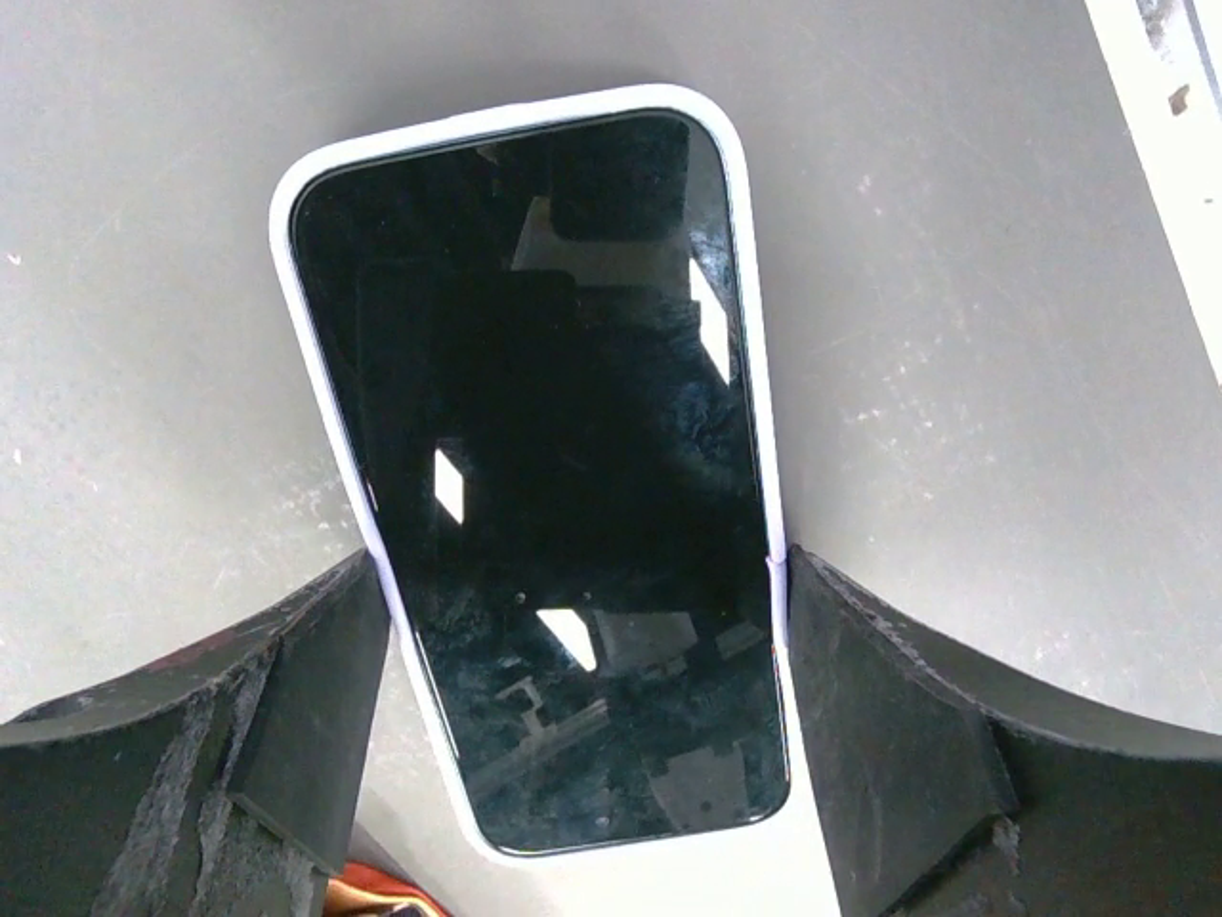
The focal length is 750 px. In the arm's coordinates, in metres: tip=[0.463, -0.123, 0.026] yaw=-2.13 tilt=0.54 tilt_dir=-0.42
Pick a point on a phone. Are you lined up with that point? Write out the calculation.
Phone: at (520, 281)
Going straight down, the gripper lands at: (592, 566)
Offset right in the picture ~ -0.010 m
Offset up in the picture ~ 0.056 m
Picture right, in the arm's axes = (cos(yaw), sin(yaw)) = (cos(-2.13), sin(-2.13)) = (-0.531, -0.848)
Picture up, in the arm's axes = (-sin(yaw), cos(yaw)) = (0.848, -0.531)
Move = offset right * picture right + offset up * picture up = -0.010 * (-0.531, -0.848) + 0.056 * (0.848, -0.531) = (0.053, -0.021) m
Target = tip + move = (0.463, -0.123) + (0.053, -0.021) = (0.516, -0.144) m
Distance to move = sqrt(0.053**2 + (-0.021)**2) = 0.057 m
Lined up (within 0.02 m)? 0.057 >= 0.02, so no
